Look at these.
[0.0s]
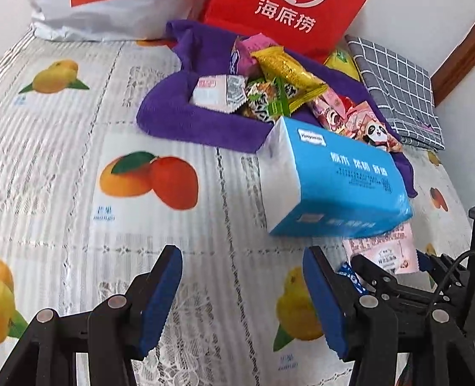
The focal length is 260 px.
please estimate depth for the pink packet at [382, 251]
23.6 cm
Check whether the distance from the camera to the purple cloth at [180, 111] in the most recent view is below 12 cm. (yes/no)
no
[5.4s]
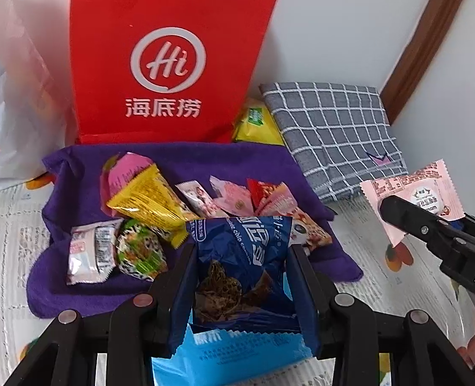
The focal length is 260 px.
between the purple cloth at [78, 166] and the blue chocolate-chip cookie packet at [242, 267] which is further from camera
the purple cloth
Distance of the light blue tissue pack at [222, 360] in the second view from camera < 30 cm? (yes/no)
yes
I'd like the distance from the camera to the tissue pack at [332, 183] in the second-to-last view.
19.4 cm
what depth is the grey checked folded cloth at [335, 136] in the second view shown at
45.9 cm
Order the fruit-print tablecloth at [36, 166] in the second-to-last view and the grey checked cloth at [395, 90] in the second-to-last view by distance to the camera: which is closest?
the fruit-print tablecloth
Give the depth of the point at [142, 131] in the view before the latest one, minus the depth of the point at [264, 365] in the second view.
4.9 cm
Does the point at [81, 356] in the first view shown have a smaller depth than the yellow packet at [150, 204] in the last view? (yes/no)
yes
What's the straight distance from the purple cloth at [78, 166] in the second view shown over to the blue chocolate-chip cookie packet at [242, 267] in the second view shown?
28.2 cm
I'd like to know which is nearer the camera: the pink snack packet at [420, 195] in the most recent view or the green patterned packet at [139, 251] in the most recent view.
the pink snack packet
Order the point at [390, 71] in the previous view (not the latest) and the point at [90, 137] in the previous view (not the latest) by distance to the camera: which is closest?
the point at [90, 137] in the previous view (not the latest)
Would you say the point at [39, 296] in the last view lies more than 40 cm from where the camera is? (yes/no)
no
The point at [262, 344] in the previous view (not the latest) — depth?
16.3 cm
